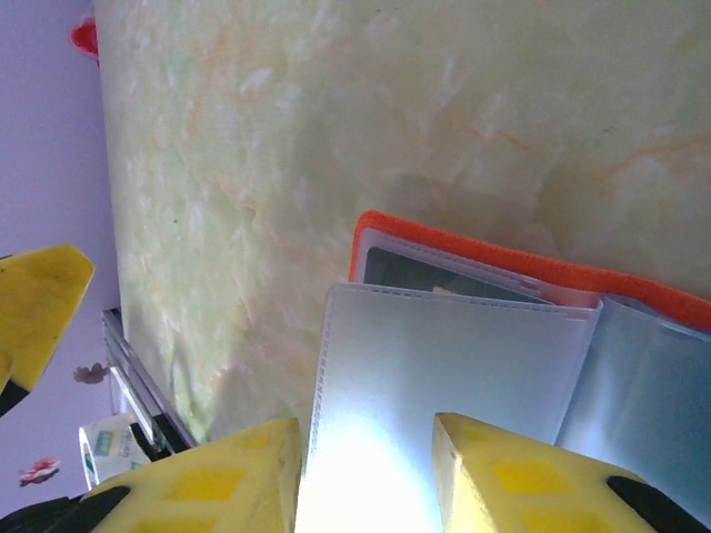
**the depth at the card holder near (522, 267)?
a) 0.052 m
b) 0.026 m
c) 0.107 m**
c) 0.107 m

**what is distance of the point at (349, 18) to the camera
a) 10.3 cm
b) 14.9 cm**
b) 14.9 cm

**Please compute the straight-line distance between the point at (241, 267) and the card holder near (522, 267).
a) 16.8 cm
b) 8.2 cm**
a) 16.8 cm

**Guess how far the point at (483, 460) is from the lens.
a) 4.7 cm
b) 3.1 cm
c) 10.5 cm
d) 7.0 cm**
d) 7.0 cm

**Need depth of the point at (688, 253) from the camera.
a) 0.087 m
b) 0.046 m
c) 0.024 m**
a) 0.087 m

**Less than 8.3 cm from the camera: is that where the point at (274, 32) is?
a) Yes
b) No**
b) No

